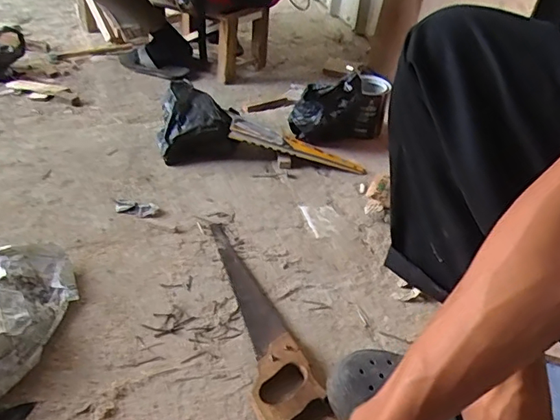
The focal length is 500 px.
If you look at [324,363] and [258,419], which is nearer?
[258,419]

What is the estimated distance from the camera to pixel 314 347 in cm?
74.5

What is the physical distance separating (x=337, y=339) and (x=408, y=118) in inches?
15.66

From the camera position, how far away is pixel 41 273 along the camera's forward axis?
786mm

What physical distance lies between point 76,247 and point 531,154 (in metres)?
0.729

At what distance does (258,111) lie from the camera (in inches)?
53.93

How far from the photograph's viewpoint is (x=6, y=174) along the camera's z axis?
1005mm

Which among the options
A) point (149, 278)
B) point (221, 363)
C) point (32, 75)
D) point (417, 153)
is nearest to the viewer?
point (417, 153)

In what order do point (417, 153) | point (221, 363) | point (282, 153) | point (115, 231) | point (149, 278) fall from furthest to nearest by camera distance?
point (282, 153) > point (115, 231) > point (149, 278) > point (221, 363) > point (417, 153)

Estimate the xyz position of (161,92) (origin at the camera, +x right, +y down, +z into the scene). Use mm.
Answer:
(-346, -341, 1443)

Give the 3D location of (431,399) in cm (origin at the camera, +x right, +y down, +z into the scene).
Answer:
(10.4, 13.0, 34.8)

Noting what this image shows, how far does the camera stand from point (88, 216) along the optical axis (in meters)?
0.930

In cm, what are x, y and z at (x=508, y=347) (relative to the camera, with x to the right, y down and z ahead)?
(15.4, 9.3, 34.4)

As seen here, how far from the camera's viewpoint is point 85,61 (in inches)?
62.20

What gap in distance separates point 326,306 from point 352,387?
192mm

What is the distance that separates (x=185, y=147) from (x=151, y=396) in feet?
1.872

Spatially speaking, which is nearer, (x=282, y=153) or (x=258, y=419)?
(x=258, y=419)

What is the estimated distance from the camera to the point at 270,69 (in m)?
1.730

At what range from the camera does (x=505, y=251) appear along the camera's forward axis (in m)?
0.355

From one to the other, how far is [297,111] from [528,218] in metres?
0.856

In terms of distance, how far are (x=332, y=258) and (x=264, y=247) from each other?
123 millimetres

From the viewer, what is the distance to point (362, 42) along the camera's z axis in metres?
1.961

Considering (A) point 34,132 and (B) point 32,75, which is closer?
(A) point 34,132
